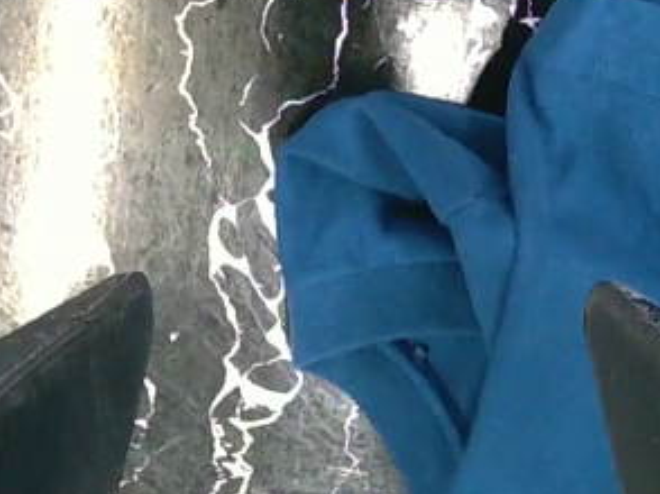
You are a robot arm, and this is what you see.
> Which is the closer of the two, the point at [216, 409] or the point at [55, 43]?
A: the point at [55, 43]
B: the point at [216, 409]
A
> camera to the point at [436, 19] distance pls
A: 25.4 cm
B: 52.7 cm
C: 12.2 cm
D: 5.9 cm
A
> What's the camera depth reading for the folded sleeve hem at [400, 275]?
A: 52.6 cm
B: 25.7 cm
B
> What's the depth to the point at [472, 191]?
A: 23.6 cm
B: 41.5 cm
A
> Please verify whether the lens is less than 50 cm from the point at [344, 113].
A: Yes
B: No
A
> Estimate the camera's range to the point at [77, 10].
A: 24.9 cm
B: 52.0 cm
A
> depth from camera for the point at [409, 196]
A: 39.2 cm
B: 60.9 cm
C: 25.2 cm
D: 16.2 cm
C
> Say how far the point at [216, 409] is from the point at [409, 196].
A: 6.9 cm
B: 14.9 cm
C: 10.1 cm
C
